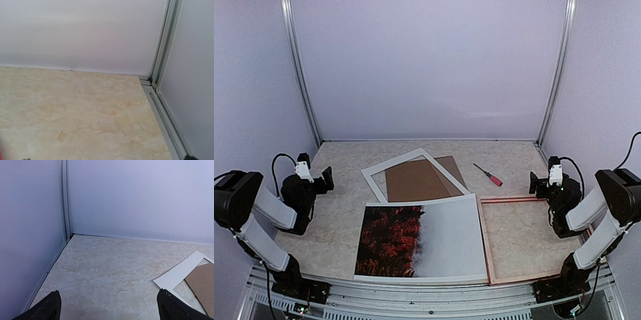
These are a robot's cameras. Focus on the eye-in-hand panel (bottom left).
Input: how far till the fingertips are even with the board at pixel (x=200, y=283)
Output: Approx. 0.106 m
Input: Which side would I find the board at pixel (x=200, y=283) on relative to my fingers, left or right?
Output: Right
